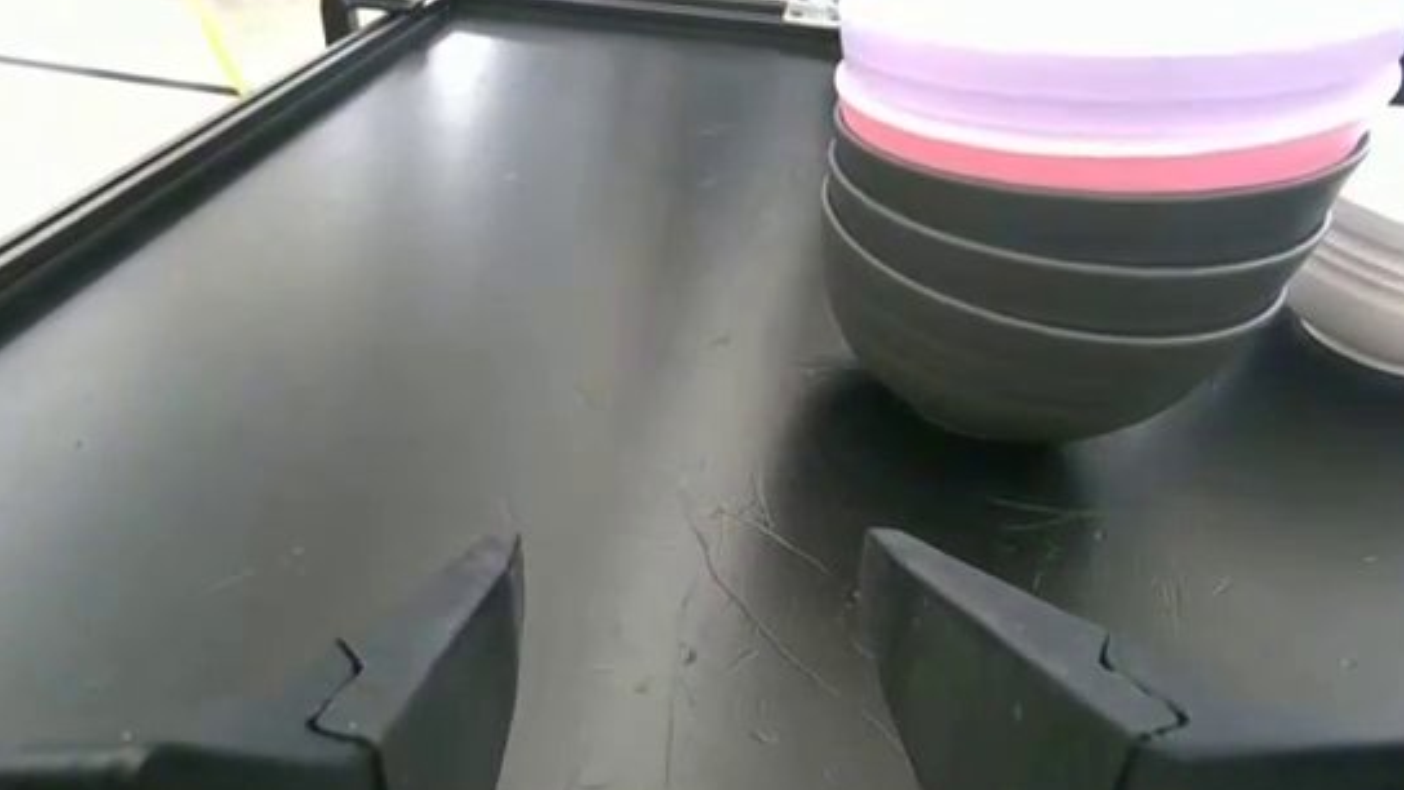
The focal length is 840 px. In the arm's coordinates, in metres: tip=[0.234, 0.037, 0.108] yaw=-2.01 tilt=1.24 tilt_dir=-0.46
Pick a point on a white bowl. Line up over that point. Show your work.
White bowl: at (1369, 318)
Spot straight below the gripper: below the picture
Gap right in the picture ≈ 0.288 m
Gap up in the picture ≈ 0.206 m
Picture right, in the arm's axes = (cos(yaw), sin(yaw)) = (cos(-2.01), sin(-2.01)) = (-0.425, -0.905)
Picture up, in the arm's axes = (-sin(yaw), cos(yaw)) = (0.905, -0.425)
Move = gap right × picture right + gap up × picture up = 0.288 × (-0.425, -0.905) + 0.206 × (0.905, -0.425) = (0.064, -0.348) m
Goal = tip + move = (0.234, 0.037) + (0.064, -0.348) = (0.298, -0.311) m
Distance to move = √(0.064² + (-0.348)²) = 0.354 m
Lined up to begin with (within 0.02 m)? 0.354 ≥ 0.02, so no
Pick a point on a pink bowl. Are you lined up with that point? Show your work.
Pink bowl: at (1242, 166)
Spot straight below the gripper: below the picture
Gap right in the picture ≈ 0.149 m
Gap up in the picture ≈ 0.133 m
Picture right, in the arm's axes = (cos(yaw), sin(yaw)) = (cos(-2.01), sin(-2.01)) = (-0.425, -0.905)
Picture up, in the arm's axes = (-sin(yaw), cos(yaw)) = (0.905, -0.425)
Move = gap right × picture right + gap up × picture up = 0.149 × (-0.425, -0.905) + 0.133 × (0.905, -0.425) = (0.057, -0.191) m
Goal = tip + move = (0.234, 0.037) + (0.057, -0.191) = (0.291, -0.154) m
Distance to move = √(0.057² + (-0.191)²) = 0.199 m
Lined up (within 0.02 m)? 0.199 ≥ 0.02, so no
